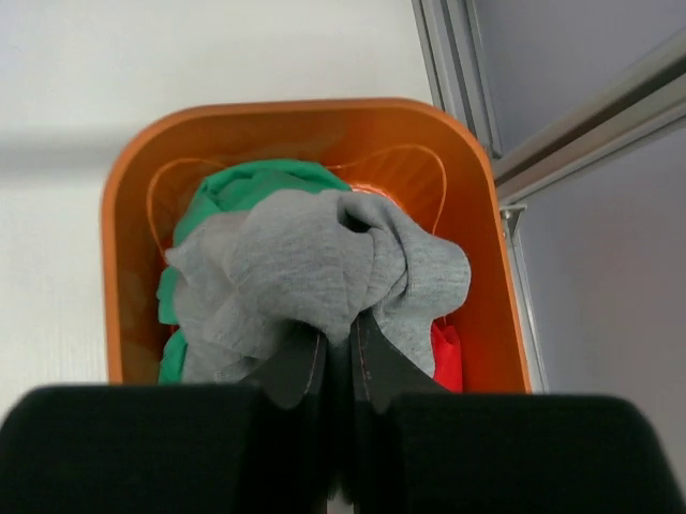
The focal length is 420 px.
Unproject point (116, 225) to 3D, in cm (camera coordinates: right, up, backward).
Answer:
(-14.7, 2.4, -26.8)

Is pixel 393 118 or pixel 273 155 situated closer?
pixel 393 118

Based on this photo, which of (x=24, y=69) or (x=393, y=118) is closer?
(x=393, y=118)

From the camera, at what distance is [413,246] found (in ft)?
0.477

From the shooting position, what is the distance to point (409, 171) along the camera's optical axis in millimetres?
398

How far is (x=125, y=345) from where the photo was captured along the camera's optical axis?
0.860 feet

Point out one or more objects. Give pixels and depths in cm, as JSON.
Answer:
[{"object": "orange basket", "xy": [123, 214], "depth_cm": 28.0}, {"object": "grey garment", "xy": [311, 268], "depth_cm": 12.5}]

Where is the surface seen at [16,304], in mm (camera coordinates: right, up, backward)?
(-315, -40, -398)

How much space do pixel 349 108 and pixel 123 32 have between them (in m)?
0.325

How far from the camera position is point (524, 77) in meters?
0.486

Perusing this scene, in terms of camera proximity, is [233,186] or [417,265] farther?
[233,186]

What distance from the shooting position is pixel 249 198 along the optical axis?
1.143 feet

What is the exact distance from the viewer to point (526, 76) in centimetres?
48.2

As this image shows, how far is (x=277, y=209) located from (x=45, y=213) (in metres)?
0.397

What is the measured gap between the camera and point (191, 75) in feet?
1.531

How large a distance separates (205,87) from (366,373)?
470mm

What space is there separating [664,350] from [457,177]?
224mm

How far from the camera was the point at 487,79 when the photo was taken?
53.0 cm
